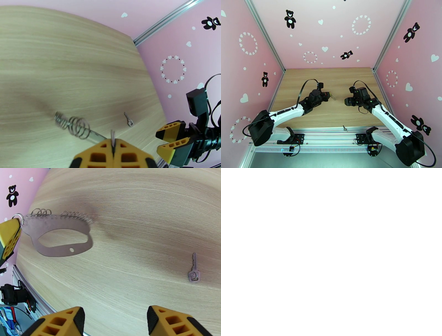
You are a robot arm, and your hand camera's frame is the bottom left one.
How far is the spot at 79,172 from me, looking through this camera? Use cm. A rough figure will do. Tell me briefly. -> The depth of the spot at 79,172 is 34 cm.
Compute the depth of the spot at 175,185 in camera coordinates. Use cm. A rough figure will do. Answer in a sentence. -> The range from the camera to the spot at 175,185 is 20 cm.
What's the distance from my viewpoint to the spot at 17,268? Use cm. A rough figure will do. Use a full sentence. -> The distance from the camera to the spot at 17,268 comes out to 46 cm.
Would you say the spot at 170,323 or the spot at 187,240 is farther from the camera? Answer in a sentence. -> In this photo, of the spot at 170,323 and the spot at 187,240, the more distant one is the spot at 187,240.
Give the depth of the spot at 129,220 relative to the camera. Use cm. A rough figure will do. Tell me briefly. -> The depth of the spot at 129,220 is 23 cm.
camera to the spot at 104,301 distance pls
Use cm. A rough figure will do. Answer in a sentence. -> The spot at 104,301 appears at a camera distance of 23 cm.
